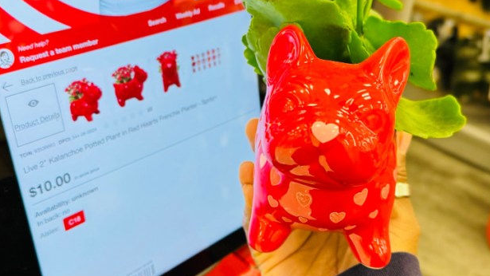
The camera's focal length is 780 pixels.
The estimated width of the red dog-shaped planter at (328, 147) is 8 cm.
